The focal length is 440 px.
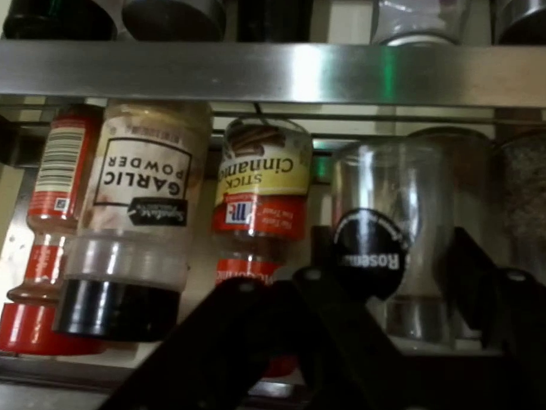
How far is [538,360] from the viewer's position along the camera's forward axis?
81 millimetres

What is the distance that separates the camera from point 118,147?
0.17 metres

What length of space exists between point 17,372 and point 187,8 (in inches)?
7.52

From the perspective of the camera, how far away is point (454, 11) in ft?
0.60

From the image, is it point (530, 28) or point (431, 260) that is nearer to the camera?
point (431, 260)

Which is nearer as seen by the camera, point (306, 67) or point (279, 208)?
point (306, 67)

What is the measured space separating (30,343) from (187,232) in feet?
0.25

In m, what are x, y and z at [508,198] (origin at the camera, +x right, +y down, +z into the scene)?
(0.101, -0.003, 0.181)

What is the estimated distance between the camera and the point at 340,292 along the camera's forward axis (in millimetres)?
112

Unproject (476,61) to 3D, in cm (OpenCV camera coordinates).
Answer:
(7.2, -5.1, 14.9)

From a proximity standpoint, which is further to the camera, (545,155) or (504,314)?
(545,155)

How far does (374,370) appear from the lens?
7.9cm

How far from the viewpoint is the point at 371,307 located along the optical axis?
0.14 m

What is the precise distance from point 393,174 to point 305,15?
0.11 meters

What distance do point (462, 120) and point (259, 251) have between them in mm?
104

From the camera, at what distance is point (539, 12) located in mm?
168

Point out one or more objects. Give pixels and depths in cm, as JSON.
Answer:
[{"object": "spice bottle", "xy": [388, 195], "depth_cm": 14.4}]

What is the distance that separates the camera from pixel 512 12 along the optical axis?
17.7 cm
